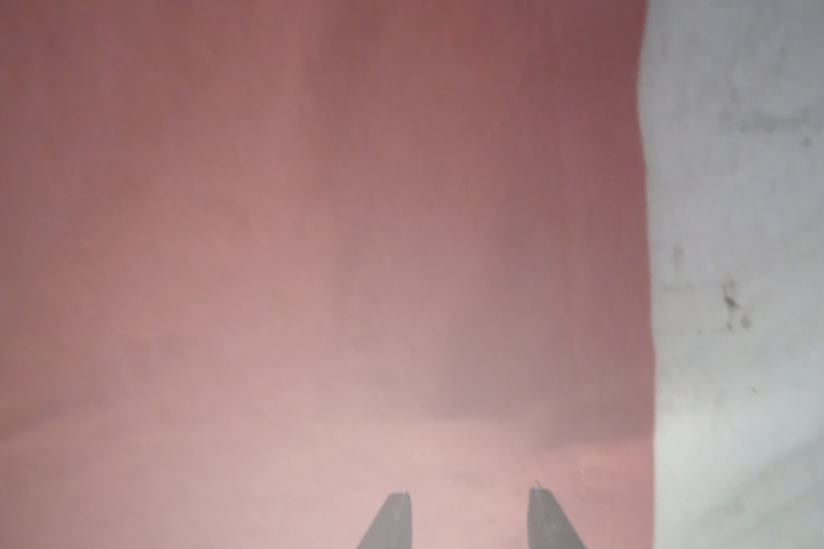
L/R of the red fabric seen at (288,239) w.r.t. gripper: left
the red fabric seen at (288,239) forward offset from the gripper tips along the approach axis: 4.3 cm
